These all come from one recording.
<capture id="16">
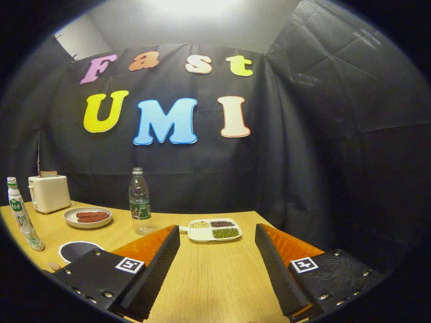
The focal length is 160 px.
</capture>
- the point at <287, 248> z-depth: 0.092 m
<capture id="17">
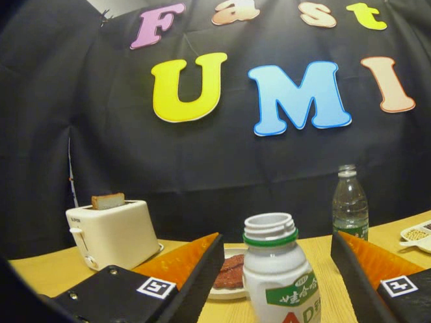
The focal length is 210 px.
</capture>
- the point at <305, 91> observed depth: 0.669 m
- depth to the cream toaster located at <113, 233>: 0.366 m
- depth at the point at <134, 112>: 0.794 m
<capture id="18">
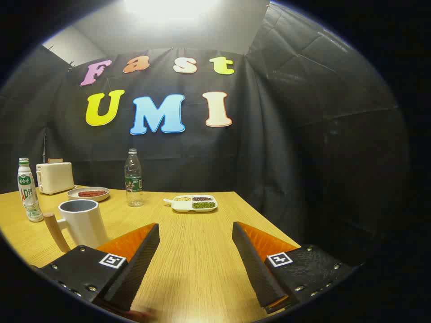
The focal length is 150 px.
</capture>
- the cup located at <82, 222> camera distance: 0.141 m
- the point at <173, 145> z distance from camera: 0.842 m
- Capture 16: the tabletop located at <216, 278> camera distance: 0.216 m
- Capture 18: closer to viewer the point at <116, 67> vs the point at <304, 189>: the point at <304, 189>
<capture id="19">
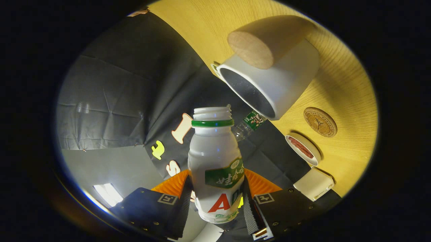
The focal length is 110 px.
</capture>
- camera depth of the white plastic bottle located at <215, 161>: 0.085 m
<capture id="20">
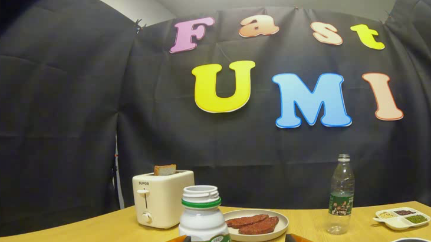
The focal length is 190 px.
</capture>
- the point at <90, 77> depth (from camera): 0.822 m
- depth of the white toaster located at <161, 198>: 0.434 m
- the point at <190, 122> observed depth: 0.929 m
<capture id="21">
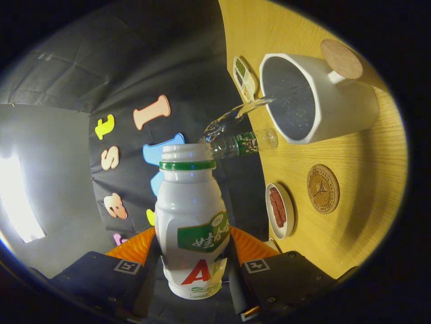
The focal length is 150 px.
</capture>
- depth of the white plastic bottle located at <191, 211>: 0.080 m
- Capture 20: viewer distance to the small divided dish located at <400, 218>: 0.271 m
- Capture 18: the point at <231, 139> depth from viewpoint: 0.894 m
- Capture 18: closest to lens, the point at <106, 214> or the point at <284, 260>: the point at <284, 260>
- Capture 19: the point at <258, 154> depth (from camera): 0.699 m
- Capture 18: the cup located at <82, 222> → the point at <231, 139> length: 0.857 m
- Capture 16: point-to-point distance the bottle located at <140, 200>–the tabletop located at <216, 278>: 0.319 m
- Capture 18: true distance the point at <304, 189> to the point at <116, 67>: 1.640 m
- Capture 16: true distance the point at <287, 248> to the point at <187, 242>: 0.362 m
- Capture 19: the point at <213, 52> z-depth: 0.308 m
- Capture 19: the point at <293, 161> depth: 0.594 m
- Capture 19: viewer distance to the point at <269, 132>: 0.677 m
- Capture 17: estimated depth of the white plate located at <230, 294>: 0.258 m
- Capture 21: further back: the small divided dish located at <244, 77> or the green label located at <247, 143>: the small divided dish
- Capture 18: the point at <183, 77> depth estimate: 0.868 m
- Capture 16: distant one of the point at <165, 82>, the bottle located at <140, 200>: the point at <165, 82>
